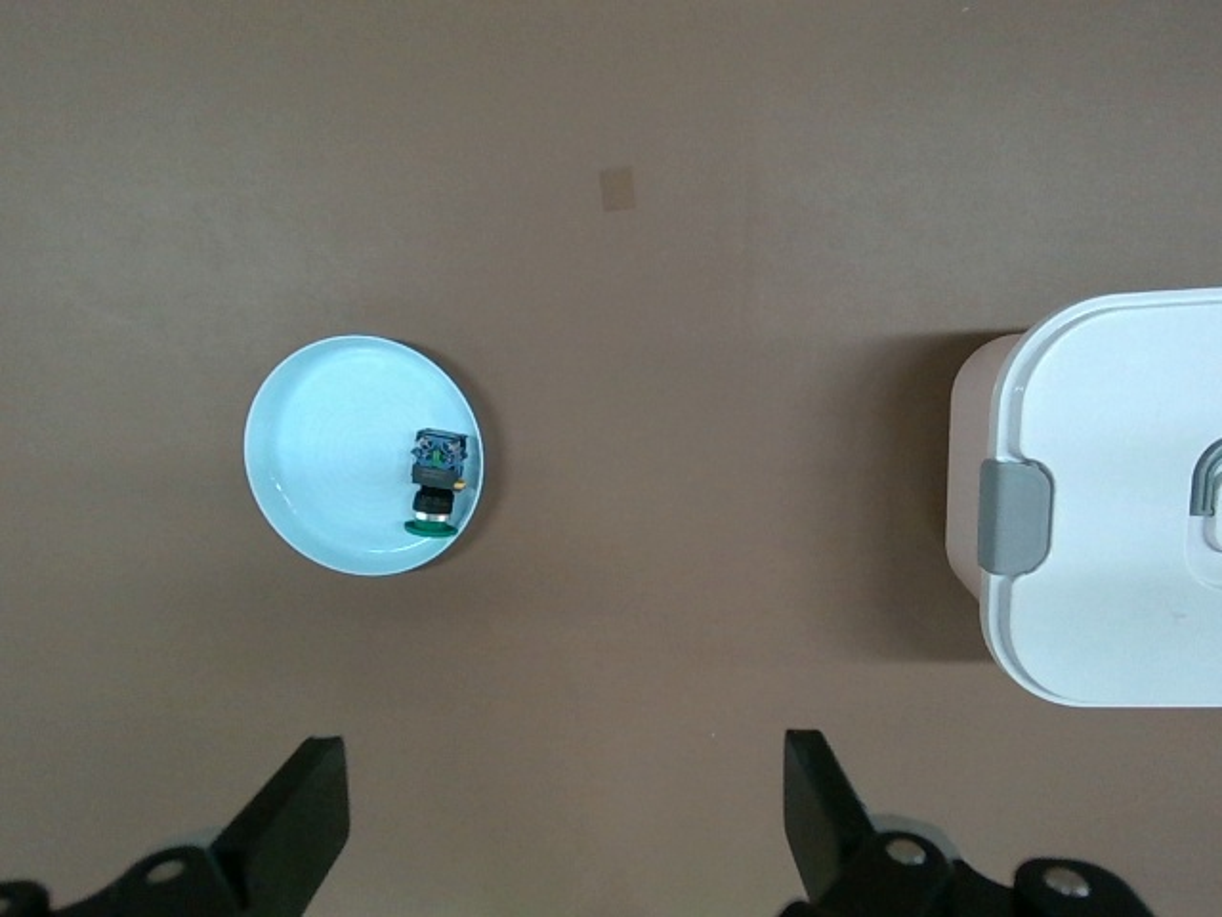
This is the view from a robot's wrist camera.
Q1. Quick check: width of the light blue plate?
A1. Just about 0.187 m.

